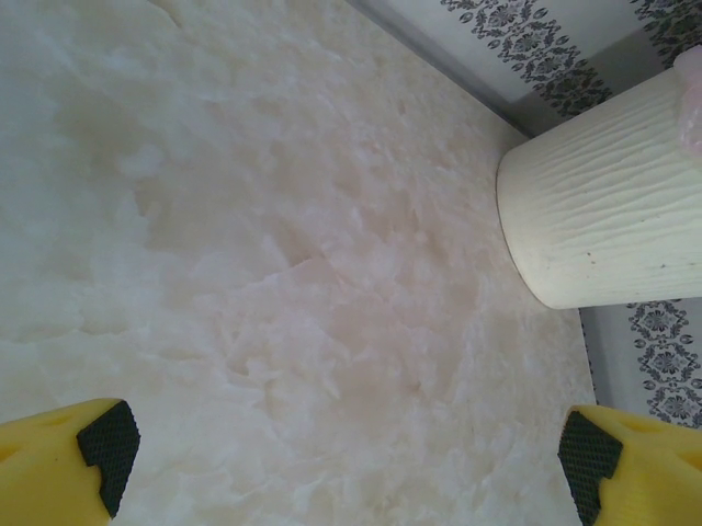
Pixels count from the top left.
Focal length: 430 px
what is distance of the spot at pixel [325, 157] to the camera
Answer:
roughly 0.32 metres
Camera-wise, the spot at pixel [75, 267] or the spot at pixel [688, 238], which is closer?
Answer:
the spot at pixel [75, 267]
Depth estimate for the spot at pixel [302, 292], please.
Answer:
roughly 0.28 metres
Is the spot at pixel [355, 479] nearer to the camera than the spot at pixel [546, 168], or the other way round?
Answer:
the spot at pixel [355, 479]
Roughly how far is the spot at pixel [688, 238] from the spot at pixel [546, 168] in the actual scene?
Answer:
roughly 0.15 metres
